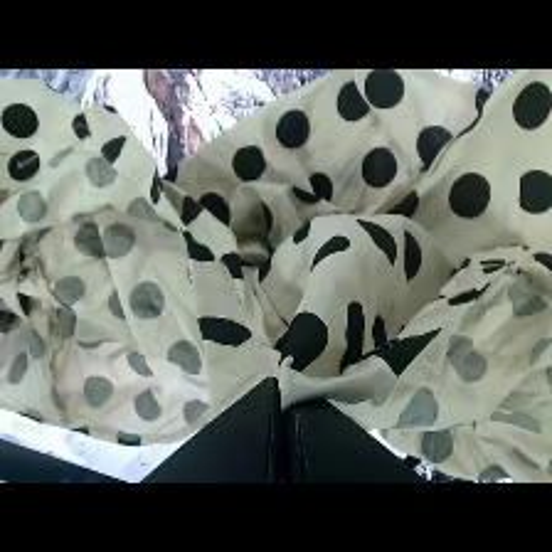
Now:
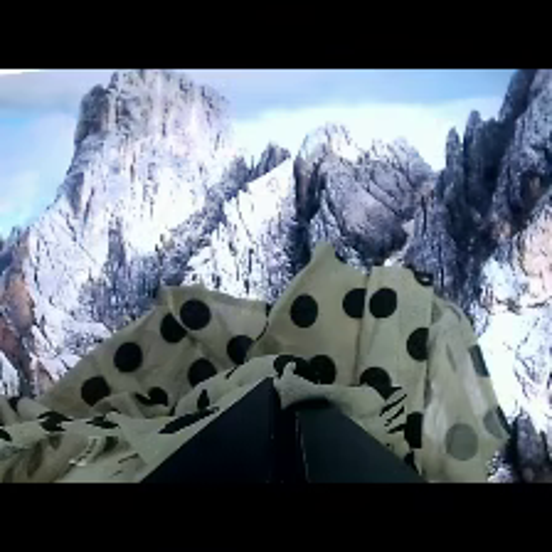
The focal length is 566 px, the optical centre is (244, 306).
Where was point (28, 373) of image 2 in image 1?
[179, 128]
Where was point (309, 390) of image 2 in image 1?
on the gripper
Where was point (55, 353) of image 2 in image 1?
[210, 111]
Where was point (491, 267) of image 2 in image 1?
out of view
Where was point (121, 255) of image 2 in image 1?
out of view
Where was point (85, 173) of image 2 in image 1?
out of view
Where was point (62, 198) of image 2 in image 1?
out of view
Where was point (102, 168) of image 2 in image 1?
out of view
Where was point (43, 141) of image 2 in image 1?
out of view
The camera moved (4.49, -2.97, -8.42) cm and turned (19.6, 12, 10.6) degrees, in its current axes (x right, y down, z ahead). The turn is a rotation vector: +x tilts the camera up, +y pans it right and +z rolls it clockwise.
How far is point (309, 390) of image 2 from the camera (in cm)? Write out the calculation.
Match in image 1: it moves with the camera, so can't triangulate
Depth ≈ 15.1 cm
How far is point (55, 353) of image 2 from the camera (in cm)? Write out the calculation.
Match in image 1: (210, 111)
Lens distortion: small
Corrected for the turn = (210, 111) rotated by (-19.6, -12, -10.6) degrees = (75, 328)
Disparity in y = 328 − 353 = -25 px
Pixels from centre = 328 − 306 = 22 px
Depth = (focal length × move down − pixels from centre × move ahead) / disparity = (566 × (-2.97) − 22 × (-8.42)) / (-25) = (-1681.02 − (-185.24)) / (-25) = -1495.78 / (-25) = 59.8 cm
